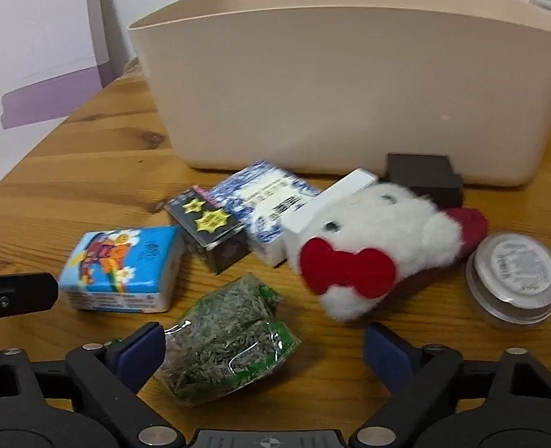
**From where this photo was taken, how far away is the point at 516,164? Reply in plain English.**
Along the camera's viewing axis, the point at 516,164 is 0.200 m out.

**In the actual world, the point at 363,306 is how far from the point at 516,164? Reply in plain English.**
Straight-line distance, the point at 363,306 to the point at 516,164: 0.154 m.

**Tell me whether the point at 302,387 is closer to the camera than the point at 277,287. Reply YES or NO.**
YES

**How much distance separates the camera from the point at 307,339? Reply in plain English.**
Relative to the camera, the point at 307,339 sits at a depth of 0.166 m.

